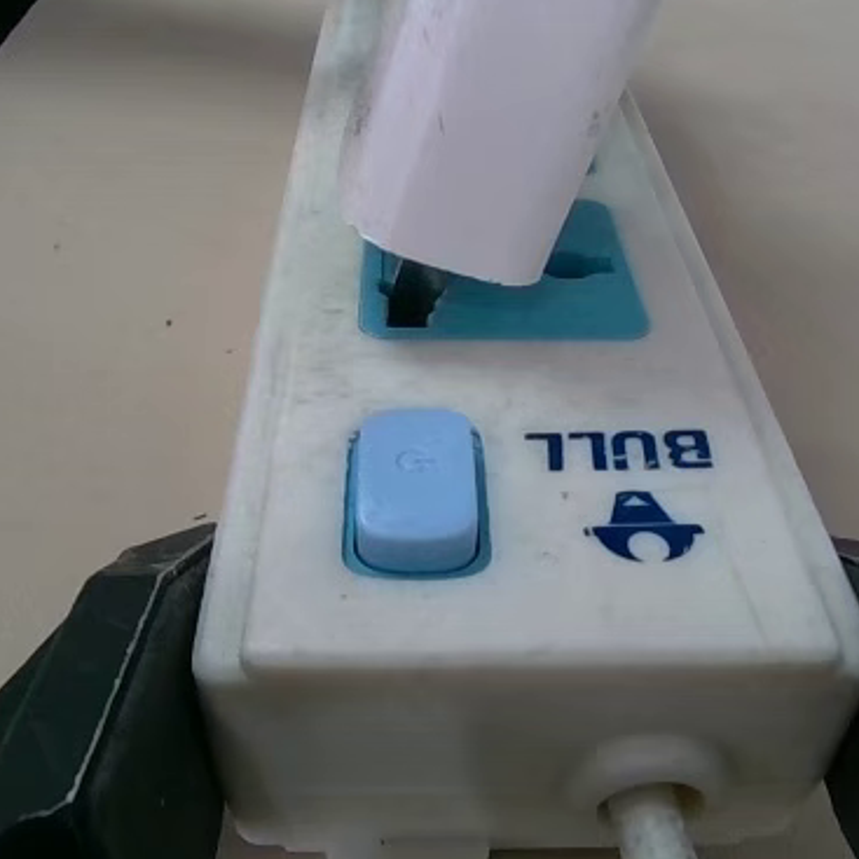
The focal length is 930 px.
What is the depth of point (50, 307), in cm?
15.4
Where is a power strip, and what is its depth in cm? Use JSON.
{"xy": [523, 525], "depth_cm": 8.2}
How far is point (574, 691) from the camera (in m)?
0.073
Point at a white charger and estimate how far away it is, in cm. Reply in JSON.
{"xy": [495, 78], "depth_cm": 8.2}
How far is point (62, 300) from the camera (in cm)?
15.6
